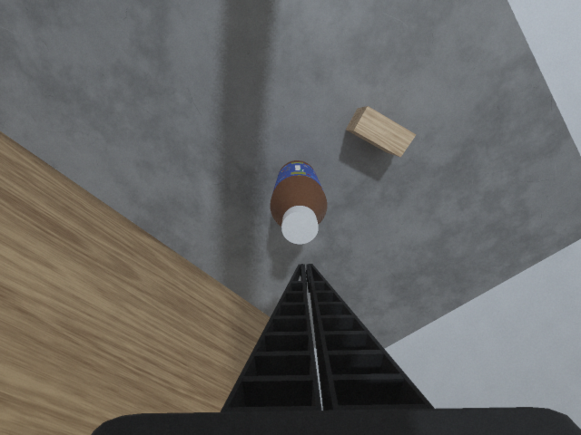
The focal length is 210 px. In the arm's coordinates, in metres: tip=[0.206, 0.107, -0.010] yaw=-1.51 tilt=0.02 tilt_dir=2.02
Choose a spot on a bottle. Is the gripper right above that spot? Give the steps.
Bottle: pixel (299, 198)
Going straight down, the gripper lands at: (302, 236)
Gap right in the image ≈ -0.002 m
Gap up in the image ≈ 0.025 m
Image right, in the arm's axes = (cos(yaw), sin(yaw)) = (cos(-1.51), sin(-1.51)) = (0.061, -0.998)
Image up, in the arm's axes = (-sin(yaw), cos(yaw)) = (0.998, 0.061)
Move = gap right · image right + gap up · image up = -0.002 · (0.061, -0.998) + 0.025 · (0.998, 0.061) = (0.025, 0.004) m
Goal = tip + move = (0.206, 0.107) + (0.025, 0.004) = (0.231, 0.111) m
Distance to move = √(0.025² + 0.004²) = 0.025 m
Lined up (within 0.02 m)? 0.025 ≥ 0.02, so no
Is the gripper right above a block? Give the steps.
Block: pixel (380, 130)
Going straight down, the gripper lands at: (302, 236)
Gap right in the image ≈ 0.095 m
Gap up in the image ≈ 0.076 m
Image right, in the arm's axes = (cos(yaw), sin(yaw)) = (cos(-1.51), sin(-1.51)) = (0.061, -0.998)
Image up, in the arm's axes = (-sin(yaw), cos(yaw)) = (0.998, 0.061)
Move = gap right · image right + gap up · image up = 0.095 · (0.061, -0.998) + 0.076 · (0.998, 0.061) = (0.082, -0.090) m
Goal = tip + move = (0.206, 0.107) + (0.082, -0.090) = (0.288, 0.017) m
Distance to move = √(0.082² + (-0.090)²) = 0.122 m
Lined up (within 0.02 m)? 0.122 ≥ 0.02, so no
